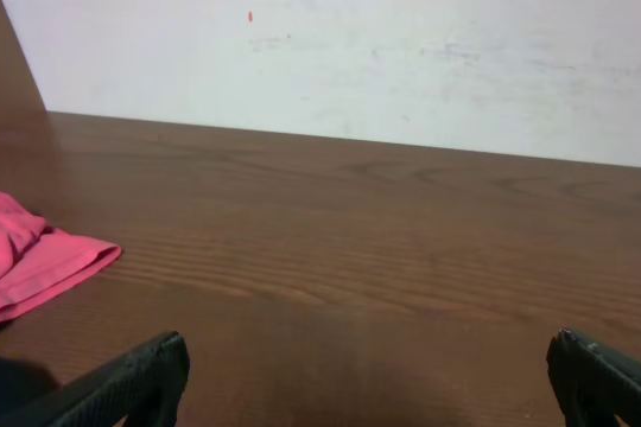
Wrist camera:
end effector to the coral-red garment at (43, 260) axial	8.0 inches
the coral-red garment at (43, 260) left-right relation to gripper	left
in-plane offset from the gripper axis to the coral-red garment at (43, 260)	left 11.0 inches, then down 4.2 inches
